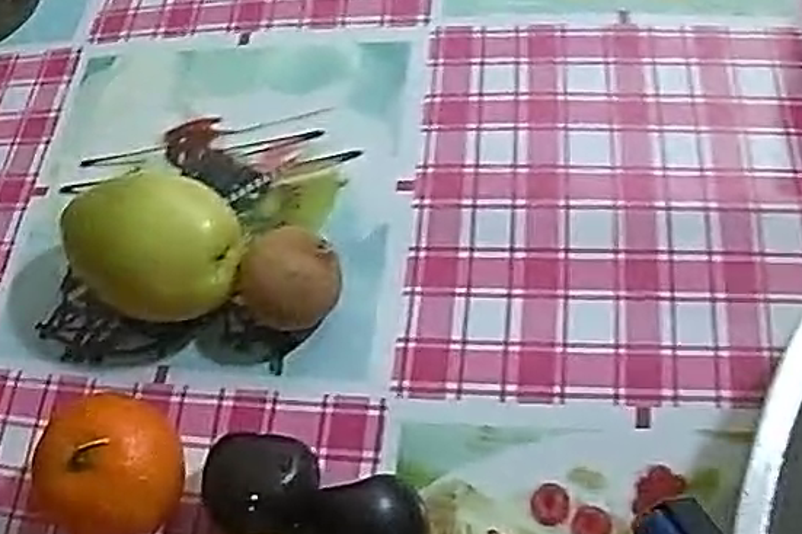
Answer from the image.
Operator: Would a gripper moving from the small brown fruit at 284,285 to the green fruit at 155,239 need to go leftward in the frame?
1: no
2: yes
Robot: 2
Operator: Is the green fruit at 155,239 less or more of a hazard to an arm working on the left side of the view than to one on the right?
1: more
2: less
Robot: 1
